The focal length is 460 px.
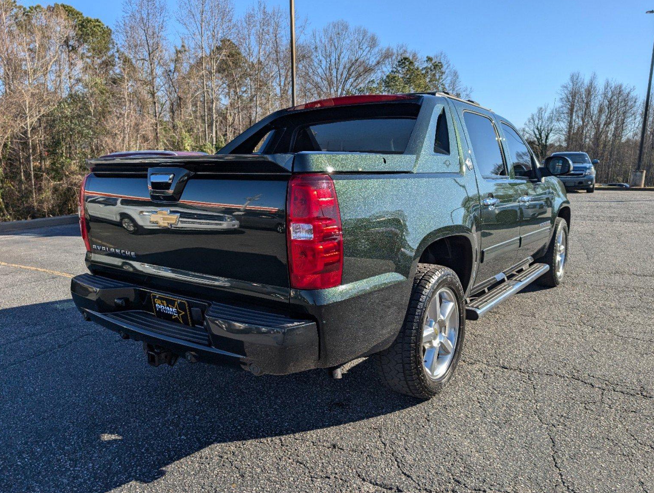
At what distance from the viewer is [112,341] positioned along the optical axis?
3.99 m

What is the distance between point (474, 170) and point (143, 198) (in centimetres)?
229

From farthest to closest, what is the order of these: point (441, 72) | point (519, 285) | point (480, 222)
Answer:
point (441, 72)
point (519, 285)
point (480, 222)

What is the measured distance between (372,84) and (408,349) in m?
38.9

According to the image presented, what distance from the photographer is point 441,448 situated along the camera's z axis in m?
2.45

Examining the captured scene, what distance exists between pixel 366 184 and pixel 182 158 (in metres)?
0.99

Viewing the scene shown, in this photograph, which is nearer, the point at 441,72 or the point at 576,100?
the point at 441,72

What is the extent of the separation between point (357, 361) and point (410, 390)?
0.80m

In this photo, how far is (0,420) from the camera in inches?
109

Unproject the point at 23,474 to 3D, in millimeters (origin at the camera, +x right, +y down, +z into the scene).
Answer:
(-1502, 1128, 2276)

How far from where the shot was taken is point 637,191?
2475 cm

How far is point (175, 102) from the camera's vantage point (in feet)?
113

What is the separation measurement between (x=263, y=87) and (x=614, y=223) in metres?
32.5

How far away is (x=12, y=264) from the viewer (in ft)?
23.9

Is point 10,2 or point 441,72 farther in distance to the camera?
point 441,72

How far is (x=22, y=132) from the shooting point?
13.6 m

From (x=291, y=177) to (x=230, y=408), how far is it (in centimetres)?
161

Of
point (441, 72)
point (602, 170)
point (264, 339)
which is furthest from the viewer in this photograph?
point (602, 170)

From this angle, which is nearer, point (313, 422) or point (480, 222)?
point (313, 422)

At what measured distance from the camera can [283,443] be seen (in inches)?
99.7

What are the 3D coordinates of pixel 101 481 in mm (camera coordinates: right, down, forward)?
(-1090, 1131, 2222)

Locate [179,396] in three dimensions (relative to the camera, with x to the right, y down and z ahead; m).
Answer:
(-0.98, 0.99, 3.05)

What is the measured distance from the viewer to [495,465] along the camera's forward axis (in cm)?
230
